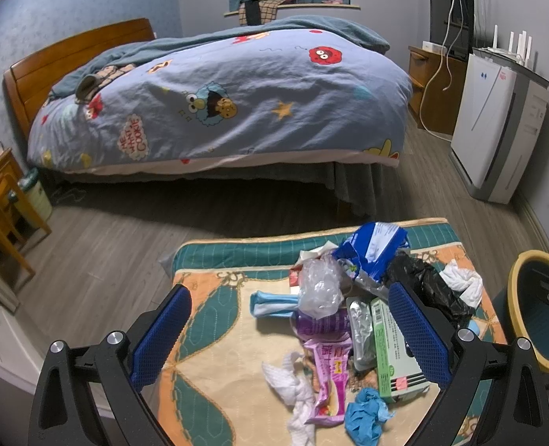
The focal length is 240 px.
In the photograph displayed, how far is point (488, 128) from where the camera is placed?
0.589 m

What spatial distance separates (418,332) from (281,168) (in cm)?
58.9

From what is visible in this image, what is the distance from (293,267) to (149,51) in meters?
1.161

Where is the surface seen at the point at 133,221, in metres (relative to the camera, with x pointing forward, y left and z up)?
(0.846, 0.559, 0.003)

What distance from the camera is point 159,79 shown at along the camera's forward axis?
1.919 feet

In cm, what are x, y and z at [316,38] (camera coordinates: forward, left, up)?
(48.2, -9.9, 47.0)

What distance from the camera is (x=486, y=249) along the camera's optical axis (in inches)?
22.90

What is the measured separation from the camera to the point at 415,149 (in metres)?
1.036

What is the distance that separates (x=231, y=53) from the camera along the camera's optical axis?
52.5cm

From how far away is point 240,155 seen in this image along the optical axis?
0.584 meters

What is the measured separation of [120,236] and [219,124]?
0.584m

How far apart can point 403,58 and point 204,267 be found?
3.066 m

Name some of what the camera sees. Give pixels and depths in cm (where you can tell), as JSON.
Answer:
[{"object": "black plastic bag", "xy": [432, 284], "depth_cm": 25.1}, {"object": "crumpled blue glove", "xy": [365, 414], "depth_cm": 19.5}, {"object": "blue wrapper", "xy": [373, 245], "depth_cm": 31.0}, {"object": "pink wrapper", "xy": [331, 379], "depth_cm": 24.4}, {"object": "clear bag", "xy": [320, 288]}, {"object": "yellow-rimmed bin", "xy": [527, 312]}]

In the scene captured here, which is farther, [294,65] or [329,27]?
[329,27]

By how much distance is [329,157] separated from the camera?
506 mm

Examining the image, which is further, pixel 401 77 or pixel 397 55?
pixel 397 55

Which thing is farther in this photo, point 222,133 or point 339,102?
point 222,133

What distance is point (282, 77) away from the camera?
480mm
